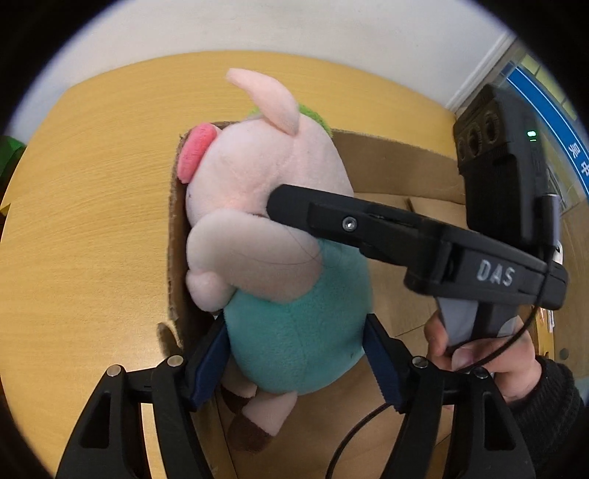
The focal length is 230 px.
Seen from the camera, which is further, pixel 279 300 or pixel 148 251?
pixel 148 251

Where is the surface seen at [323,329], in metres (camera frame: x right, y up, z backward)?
(0.012, -0.034, -0.099)

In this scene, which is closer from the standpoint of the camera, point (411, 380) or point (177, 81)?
point (411, 380)

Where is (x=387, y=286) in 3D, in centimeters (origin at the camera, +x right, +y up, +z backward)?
(8.9, -3.1, -20.6)

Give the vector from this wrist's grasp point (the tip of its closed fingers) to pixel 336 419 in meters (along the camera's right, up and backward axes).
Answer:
(0.033, -0.100, -0.017)

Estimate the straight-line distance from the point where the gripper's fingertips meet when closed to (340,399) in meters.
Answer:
0.09

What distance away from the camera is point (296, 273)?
9.0cm

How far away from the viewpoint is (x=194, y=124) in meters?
0.23

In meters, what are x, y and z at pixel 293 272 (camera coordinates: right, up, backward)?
(-0.001, -0.007, -0.089)

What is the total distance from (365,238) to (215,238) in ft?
0.18

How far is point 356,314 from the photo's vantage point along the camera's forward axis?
0.11 metres

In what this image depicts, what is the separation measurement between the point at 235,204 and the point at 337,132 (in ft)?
0.36

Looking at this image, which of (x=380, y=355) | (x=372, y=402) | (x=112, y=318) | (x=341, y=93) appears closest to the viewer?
(x=380, y=355)

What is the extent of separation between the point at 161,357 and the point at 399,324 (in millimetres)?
211

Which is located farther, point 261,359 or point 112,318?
point 112,318

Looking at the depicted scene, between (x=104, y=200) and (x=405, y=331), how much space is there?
32.8 cm

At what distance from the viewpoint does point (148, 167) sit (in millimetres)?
189

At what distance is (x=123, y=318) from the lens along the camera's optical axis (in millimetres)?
137

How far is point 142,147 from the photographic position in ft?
0.64

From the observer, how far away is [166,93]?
240mm

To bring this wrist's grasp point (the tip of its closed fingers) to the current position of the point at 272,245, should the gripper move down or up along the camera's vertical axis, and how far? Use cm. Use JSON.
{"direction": "up", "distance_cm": 3.8}

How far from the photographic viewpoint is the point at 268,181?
8.9cm

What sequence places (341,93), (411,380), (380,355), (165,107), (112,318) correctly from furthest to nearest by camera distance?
(341,93) > (165,107) > (112,318) > (380,355) > (411,380)

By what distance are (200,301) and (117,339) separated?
0.12 m

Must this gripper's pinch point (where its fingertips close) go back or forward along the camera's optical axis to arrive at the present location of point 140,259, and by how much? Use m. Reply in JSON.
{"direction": "forward", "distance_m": 0.028}

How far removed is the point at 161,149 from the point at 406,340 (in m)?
0.33

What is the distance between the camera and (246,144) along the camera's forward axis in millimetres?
84
